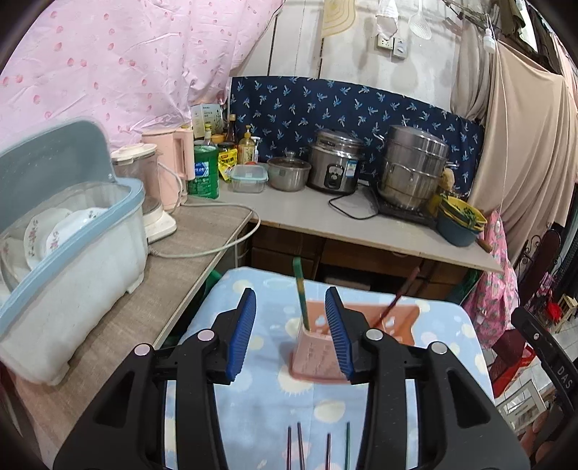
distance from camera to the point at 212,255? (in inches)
I'd say 18.7 inches.
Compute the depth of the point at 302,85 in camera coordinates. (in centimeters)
I'd say 94.7 centimeters.
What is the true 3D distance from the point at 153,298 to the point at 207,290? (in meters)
Around 0.160 meters.
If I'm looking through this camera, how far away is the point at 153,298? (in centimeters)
I'd say 34.2 centimeters.
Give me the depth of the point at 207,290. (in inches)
It's 19.3 inches away.
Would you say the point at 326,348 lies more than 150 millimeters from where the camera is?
yes
